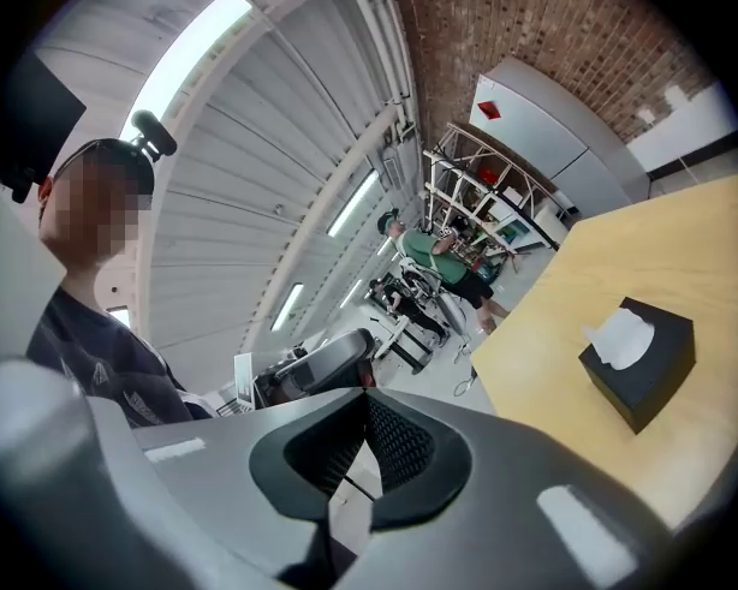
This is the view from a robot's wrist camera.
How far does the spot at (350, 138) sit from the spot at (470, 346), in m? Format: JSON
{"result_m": 3.20}
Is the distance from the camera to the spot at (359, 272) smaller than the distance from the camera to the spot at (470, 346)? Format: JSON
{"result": false}
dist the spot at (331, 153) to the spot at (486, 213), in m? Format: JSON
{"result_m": 2.45}
